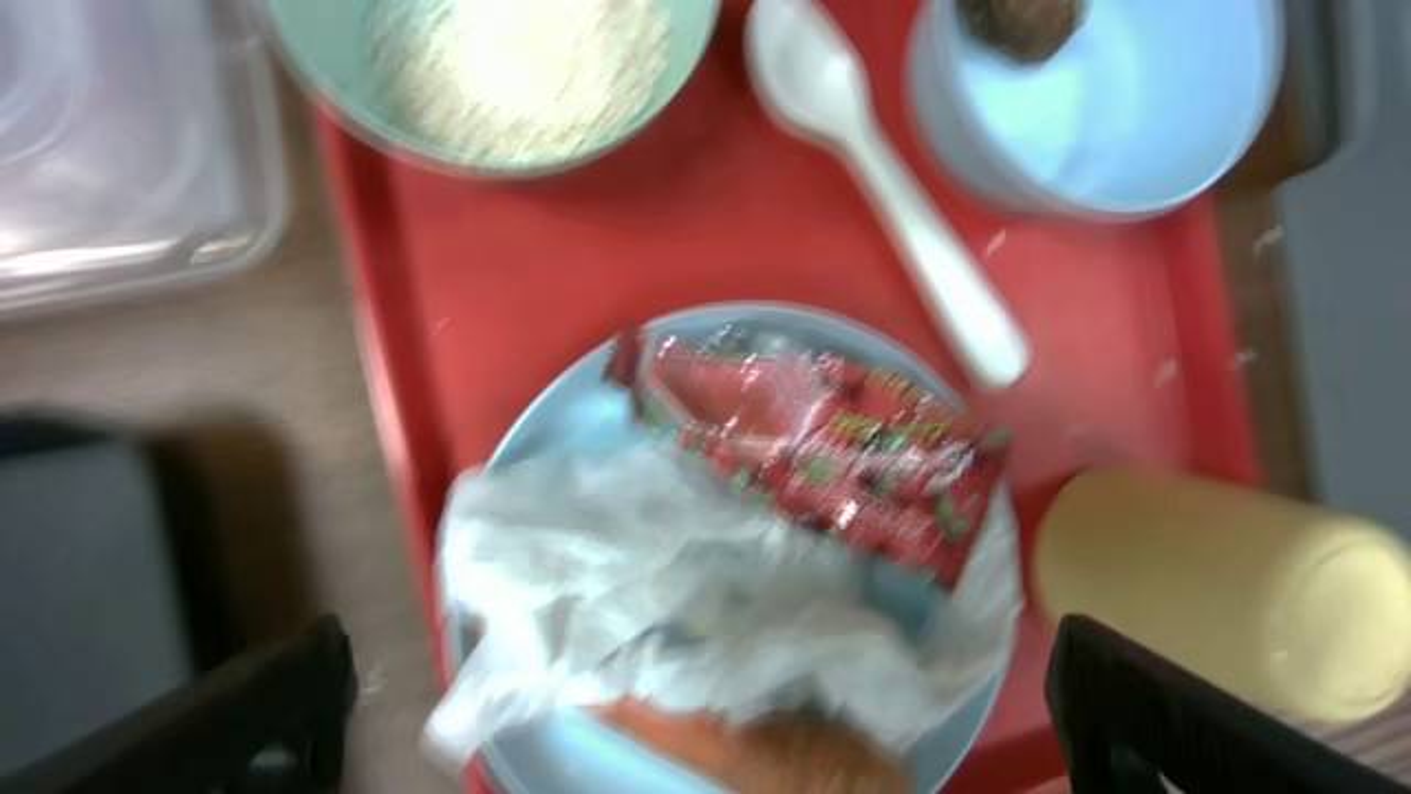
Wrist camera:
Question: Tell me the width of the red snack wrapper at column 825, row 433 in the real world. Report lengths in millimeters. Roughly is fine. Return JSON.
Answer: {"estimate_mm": 51}

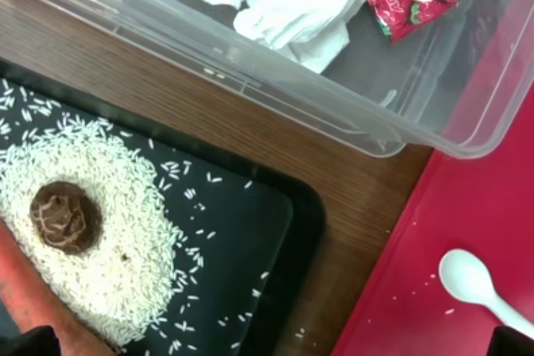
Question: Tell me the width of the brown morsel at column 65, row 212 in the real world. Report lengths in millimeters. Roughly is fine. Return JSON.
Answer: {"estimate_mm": 43}

